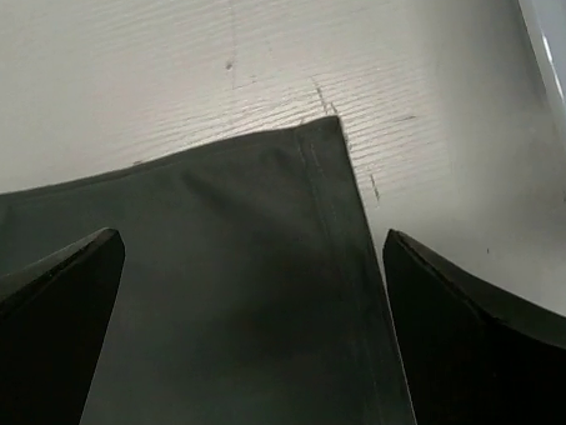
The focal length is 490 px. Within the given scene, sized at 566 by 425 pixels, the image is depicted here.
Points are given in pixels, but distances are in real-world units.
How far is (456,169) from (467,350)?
0.559 ft

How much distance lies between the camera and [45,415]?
0.102m

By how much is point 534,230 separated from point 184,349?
0.617 ft

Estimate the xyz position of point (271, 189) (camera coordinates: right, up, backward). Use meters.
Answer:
(-0.006, 0.012, -0.255)

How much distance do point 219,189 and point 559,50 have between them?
6.55 inches

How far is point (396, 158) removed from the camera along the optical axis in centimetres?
24.9

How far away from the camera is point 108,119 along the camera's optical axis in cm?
26.5

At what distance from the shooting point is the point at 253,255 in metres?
0.257

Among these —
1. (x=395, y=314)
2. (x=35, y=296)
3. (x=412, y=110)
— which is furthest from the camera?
(x=412, y=110)

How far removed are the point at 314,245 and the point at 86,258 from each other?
148 mm

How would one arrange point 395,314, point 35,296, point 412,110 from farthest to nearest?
point 412,110
point 395,314
point 35,296

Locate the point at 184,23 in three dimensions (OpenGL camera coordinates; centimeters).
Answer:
(-5.3, 10.2, -25.9)

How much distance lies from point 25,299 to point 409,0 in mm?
228

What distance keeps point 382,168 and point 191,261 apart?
11.1 centimetres

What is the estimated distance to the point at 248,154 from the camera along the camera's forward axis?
0.255 meters

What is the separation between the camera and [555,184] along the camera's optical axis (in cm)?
24.0

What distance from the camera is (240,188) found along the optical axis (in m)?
0.256

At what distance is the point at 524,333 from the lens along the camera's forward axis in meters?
0.077

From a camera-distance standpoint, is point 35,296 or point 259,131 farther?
point 259,131

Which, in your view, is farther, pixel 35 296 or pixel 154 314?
pixel 154 314

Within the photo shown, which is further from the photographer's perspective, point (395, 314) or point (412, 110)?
point (412, 110)

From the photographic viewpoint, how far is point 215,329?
26.0 cm

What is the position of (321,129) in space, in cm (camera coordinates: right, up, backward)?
(2.0, 4.3, -25.2)
